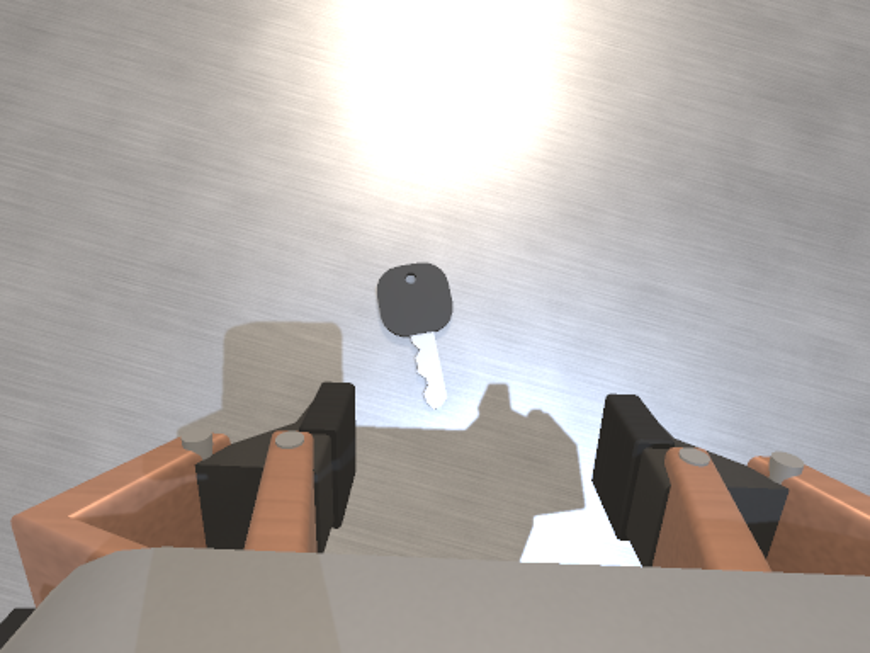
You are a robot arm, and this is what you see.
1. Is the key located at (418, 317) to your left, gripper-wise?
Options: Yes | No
Yes
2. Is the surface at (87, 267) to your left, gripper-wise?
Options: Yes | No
Yes
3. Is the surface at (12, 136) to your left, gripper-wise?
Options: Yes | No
Yes
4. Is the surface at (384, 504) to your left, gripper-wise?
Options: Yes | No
Yes
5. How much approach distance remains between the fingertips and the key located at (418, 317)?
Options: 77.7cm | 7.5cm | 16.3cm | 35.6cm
7.5cm
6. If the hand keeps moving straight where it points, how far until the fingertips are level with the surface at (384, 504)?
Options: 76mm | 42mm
42mm
